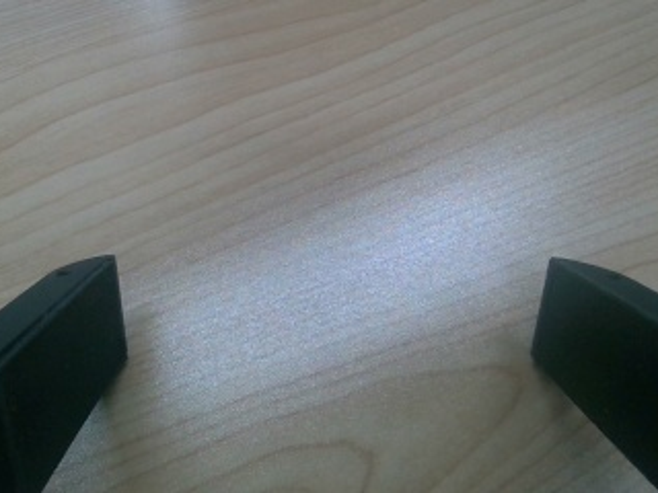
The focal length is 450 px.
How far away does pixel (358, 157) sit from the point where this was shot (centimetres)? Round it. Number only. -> 13
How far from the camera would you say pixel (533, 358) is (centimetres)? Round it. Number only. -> 11
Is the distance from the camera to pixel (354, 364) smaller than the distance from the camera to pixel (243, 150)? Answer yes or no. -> yes
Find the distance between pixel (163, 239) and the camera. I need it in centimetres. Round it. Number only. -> 11
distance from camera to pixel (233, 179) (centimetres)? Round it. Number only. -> 12
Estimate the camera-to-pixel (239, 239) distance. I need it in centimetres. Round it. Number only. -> 11
